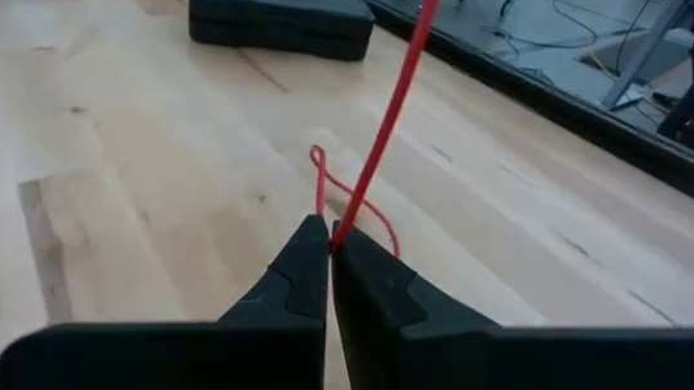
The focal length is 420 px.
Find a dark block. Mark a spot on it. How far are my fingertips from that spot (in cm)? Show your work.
Where the fingertips would meet: at (331, 235), depth ~ 10.9 cm
Dark block: at (279, 15), depth ~ 34.4 cm
Forward = object depth - fingertip depth = 34.4 - 10.9 = 23.5 cm
Right of the fingertips ~ -2.0 cm
Down from the fingertips ~ -14.2 cm
Distance = sqrt(forward**2 + right**2 + down**2) = sqrt(23.5**2 + (-2.0)**2 + (-14.2)**2) = 27.5 cm
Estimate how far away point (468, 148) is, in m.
0.280
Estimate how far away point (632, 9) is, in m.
3.659
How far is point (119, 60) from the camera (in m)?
0.311
